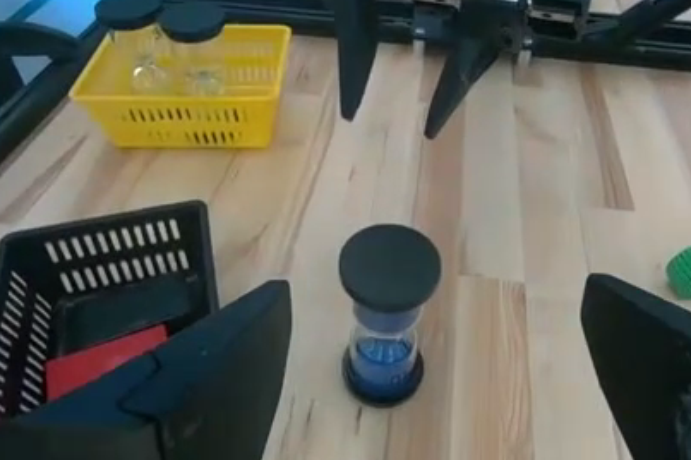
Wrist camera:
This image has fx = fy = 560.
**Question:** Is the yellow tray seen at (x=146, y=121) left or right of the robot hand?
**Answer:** Going by the photo, left.

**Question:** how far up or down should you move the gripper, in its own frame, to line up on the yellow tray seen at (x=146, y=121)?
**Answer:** The up/down offset of the yellow tray seen at (x=146, y=121) from the tool axis, in the tool frame, is 3.1 cm down.

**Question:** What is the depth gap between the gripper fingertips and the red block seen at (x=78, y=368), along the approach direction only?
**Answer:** 14.8 cm more.

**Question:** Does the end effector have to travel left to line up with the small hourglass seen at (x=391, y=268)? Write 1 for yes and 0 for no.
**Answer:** 1

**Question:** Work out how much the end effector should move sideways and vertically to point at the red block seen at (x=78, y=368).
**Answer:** Just 17.8 cm to the left and 12.7 cm down.

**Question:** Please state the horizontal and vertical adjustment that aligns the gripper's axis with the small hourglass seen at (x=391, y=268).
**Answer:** In the gripper's frame, pointing the fingers straight at the small hourglass seen at (x=391, y=268) calls for a shift of 1.1 cm to the left and 5.7 cm down.

